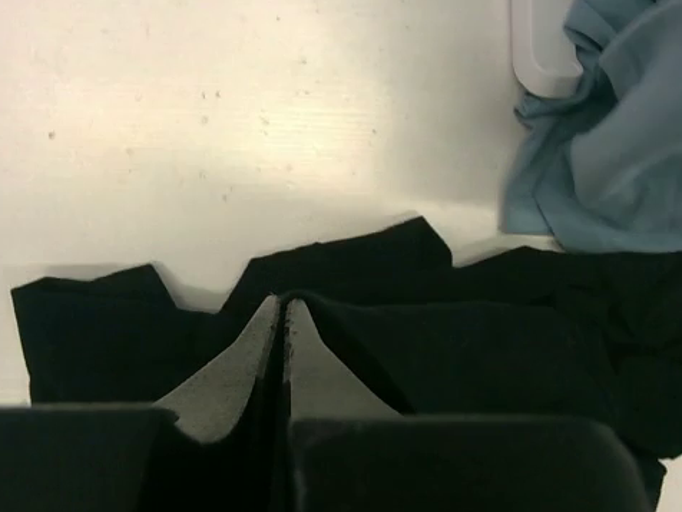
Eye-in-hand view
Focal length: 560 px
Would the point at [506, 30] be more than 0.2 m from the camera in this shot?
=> yep
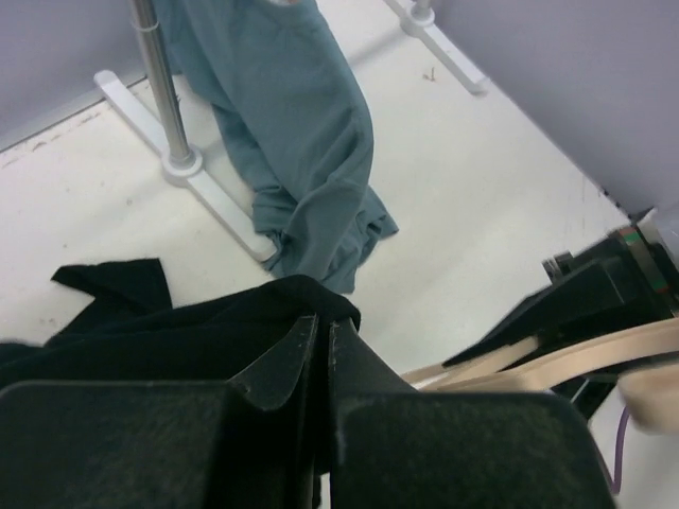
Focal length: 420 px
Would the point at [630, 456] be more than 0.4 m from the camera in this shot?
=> yep
